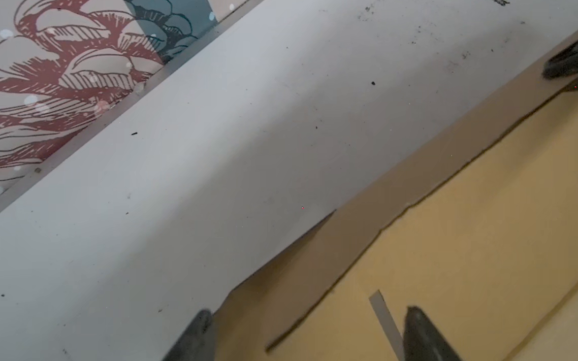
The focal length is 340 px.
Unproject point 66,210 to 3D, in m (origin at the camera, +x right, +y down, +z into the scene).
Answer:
(-0.200, 0.023, 0.329)

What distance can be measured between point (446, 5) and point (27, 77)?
450mm

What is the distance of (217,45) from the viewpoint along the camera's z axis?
393 millimetres

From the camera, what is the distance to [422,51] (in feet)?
1.163

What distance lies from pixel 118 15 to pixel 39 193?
180 millimetres

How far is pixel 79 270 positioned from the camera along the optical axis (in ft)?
1.000

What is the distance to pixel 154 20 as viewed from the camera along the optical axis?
378mm

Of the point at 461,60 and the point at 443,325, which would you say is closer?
the point at 443,325

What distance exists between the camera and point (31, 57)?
318 millimetres

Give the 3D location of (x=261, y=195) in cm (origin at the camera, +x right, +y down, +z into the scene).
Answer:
(-2.4, 1.0, 31.2)

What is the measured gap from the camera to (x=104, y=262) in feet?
1.002

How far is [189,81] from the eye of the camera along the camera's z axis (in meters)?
0.376

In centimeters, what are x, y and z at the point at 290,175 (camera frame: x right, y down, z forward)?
(0.2, -0.6, 31.5)

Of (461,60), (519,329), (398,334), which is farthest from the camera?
(461,60)

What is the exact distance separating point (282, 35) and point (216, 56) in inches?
3.15

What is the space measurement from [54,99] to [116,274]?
0.186 metres

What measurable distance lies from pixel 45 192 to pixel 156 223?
0.388ft

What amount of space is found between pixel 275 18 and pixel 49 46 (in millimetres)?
234

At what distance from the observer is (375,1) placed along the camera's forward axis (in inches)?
15.50

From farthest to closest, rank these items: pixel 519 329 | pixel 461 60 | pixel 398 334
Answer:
pixel 461 60 > pixel 519 329 > pixel 398 334

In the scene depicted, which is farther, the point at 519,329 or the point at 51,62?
the point at 51,62

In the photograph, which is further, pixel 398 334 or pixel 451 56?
pixel 451 56

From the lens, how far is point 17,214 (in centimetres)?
33.3
